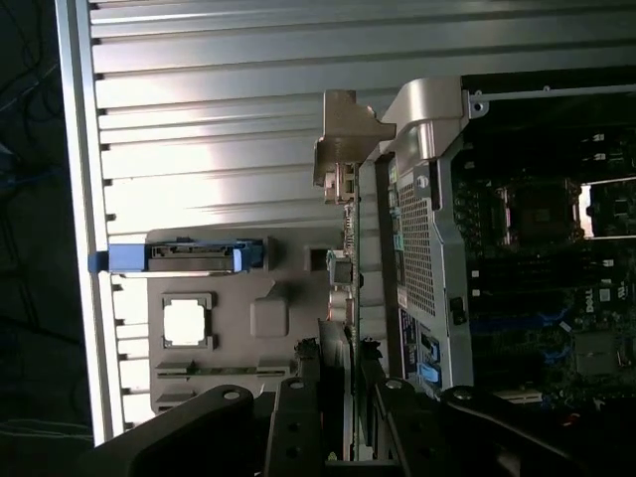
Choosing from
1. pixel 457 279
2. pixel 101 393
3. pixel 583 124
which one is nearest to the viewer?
pixel 457 279

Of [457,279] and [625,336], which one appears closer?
[457,279]

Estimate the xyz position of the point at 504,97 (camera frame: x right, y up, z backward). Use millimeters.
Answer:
(135, 105, -278)

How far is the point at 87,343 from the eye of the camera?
0.444 metres

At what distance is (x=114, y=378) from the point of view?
0.446 metres

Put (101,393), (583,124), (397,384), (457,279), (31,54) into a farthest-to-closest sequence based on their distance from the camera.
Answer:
(31,54) → (101,393) → (583,124) → (457,279) → (397,384)

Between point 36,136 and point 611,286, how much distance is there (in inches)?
61.14

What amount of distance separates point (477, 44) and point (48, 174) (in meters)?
1.330

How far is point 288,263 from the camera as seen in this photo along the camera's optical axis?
17.37 inches

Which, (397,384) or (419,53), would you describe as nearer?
(397,384)

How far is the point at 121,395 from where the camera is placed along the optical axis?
0.447 meters

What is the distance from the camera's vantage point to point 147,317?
1.444ft

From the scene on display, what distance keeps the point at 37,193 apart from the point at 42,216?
0.076 meters

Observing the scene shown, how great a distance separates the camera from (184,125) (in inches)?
17.46

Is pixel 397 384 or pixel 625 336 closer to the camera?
pixel 397 384

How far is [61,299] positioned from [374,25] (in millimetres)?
1281

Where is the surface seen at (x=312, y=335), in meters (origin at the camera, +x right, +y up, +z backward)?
(-0.005, -0.104, -0.441)

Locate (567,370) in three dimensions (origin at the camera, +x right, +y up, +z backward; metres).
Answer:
(0.281, -0.142, -0.433)

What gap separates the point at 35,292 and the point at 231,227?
1165 mm

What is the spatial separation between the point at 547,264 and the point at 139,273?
41.0cm

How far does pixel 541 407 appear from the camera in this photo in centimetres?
42.5

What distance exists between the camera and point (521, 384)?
0.429m

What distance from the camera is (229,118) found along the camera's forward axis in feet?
1.454
